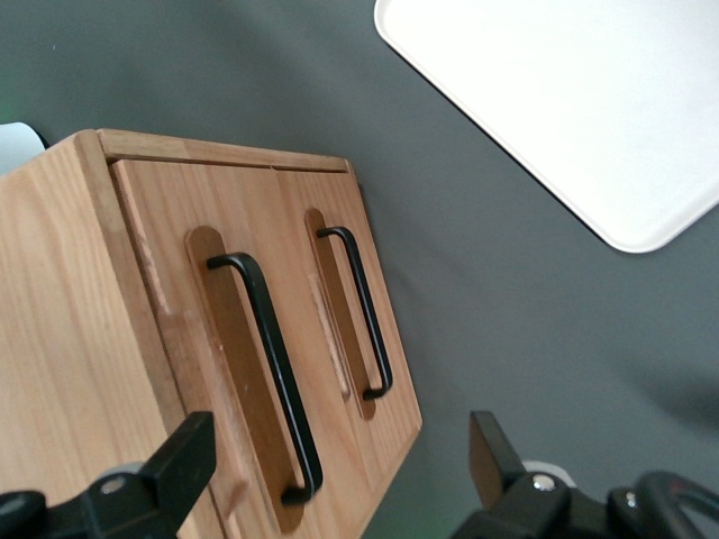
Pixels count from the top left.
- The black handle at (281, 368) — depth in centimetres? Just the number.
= 27.5
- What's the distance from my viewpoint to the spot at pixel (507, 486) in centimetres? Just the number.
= 10.1
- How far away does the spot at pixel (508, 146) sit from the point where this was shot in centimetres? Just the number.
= 44.4
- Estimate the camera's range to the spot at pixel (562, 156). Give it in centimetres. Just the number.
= 42.6
